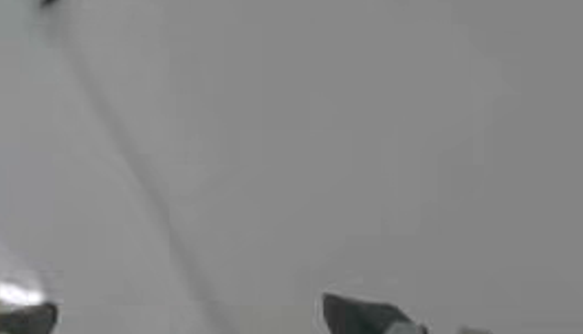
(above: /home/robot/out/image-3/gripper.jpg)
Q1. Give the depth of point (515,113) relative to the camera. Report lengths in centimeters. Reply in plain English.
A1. Its depth is about 47.7 cm.

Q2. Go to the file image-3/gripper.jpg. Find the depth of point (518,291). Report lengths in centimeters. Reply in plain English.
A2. I'd estimate 48.5 cm.

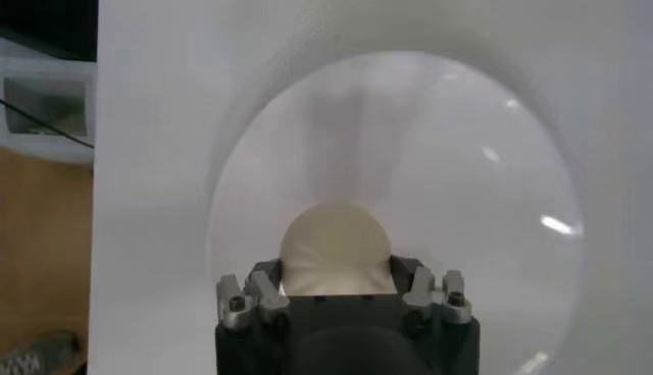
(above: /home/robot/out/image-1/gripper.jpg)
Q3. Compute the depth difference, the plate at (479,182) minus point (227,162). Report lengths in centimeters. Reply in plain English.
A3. That's about 4.0 cm.

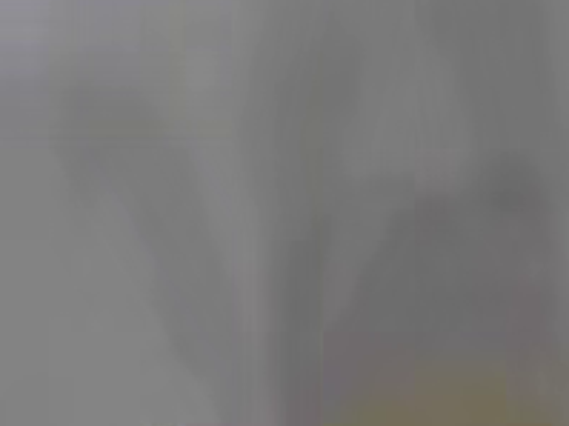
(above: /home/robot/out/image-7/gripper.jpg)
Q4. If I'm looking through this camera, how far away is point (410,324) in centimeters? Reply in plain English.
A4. Somewhere near 23.6 cm.

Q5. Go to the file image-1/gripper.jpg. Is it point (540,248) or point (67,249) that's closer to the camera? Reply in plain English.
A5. That's point (540,248).

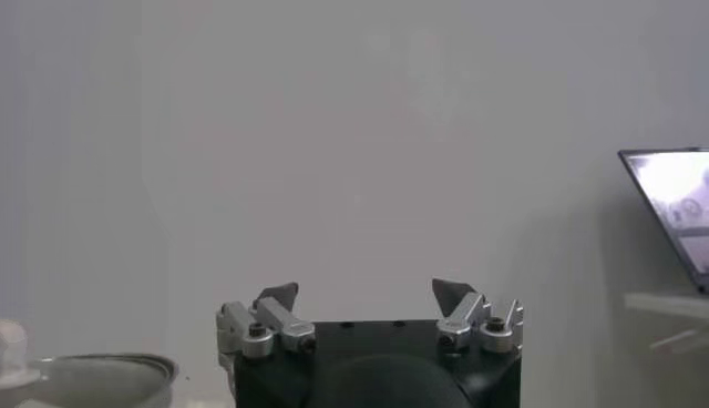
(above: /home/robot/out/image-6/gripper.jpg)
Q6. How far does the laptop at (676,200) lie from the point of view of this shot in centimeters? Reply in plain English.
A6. Close to 57.7 cm.

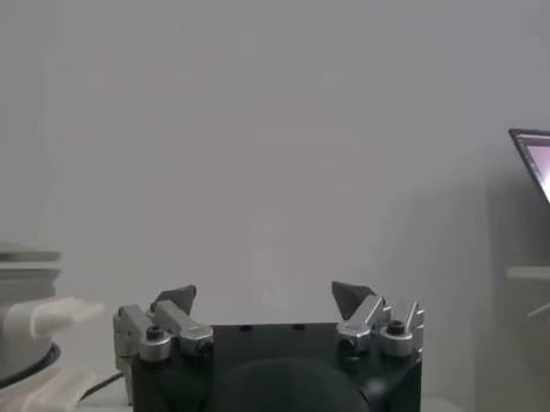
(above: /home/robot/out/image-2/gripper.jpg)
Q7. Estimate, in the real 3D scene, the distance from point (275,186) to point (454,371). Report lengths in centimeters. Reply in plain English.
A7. Around 44.7 cm.

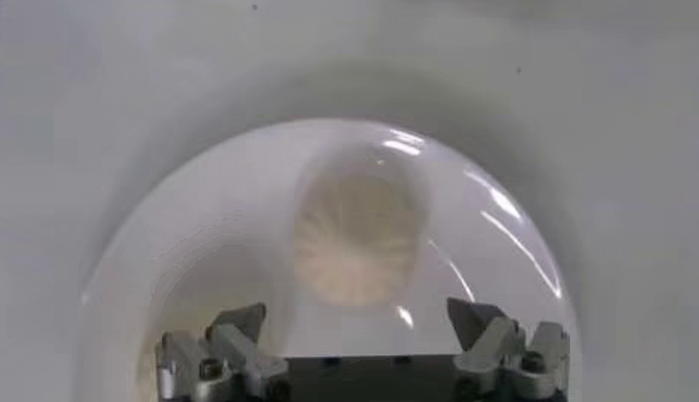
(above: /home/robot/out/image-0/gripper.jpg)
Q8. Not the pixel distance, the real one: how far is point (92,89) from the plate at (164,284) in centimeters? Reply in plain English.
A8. approx 13.6 cm

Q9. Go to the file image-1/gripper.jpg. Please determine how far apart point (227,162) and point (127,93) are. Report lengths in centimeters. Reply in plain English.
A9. Looks like 11.0 cm.

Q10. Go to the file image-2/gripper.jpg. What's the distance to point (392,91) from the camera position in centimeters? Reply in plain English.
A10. 70.4 cm.

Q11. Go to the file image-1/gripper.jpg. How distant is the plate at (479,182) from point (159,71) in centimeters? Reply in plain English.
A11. They're about 29.6 cm apart.

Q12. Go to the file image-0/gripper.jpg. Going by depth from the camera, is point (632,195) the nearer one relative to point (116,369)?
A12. No

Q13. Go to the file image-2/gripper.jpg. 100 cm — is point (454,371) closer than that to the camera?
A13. Yes

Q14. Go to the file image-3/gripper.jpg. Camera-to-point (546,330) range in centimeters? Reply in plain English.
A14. Close to 48.3 cm.

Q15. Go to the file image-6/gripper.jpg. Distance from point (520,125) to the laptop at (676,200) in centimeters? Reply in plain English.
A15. 26.8 cm or so.

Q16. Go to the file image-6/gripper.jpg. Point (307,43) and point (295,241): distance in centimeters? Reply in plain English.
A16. Estimated: 35.5 cm.

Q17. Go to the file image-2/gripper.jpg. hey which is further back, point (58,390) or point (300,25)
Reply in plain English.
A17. I'd go with point (300,25).

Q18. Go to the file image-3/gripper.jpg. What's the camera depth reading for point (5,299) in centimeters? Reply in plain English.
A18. I'd estimate 36.7 cm.

